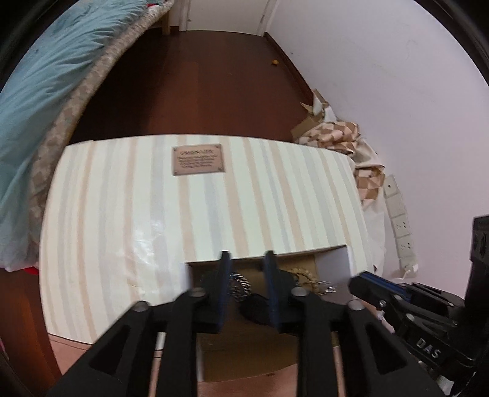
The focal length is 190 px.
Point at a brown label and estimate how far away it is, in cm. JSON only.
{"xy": [194, 159], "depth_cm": 26.0}
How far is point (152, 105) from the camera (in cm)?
81.9
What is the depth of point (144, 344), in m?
0.048
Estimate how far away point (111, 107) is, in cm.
75.5
